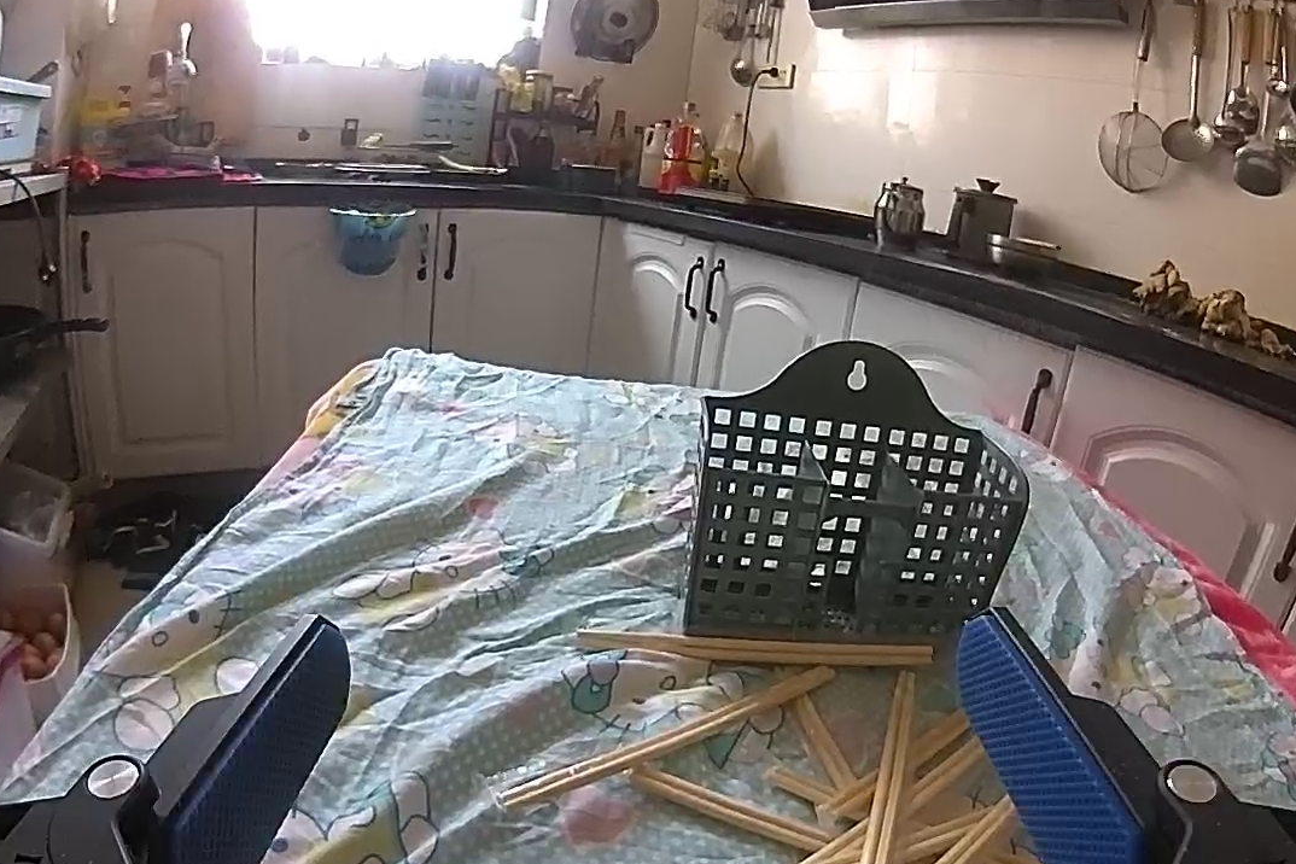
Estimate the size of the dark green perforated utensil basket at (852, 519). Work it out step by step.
Real size ≈ 16.7 cm
Edge pixels: (851, 639), (869, 344)
Apparent size = sqrt((869 - 851)^2 + (639 - 344)^2) = 296 px
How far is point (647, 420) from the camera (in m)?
0.73
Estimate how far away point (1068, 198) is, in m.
1.30
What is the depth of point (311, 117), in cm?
182.7
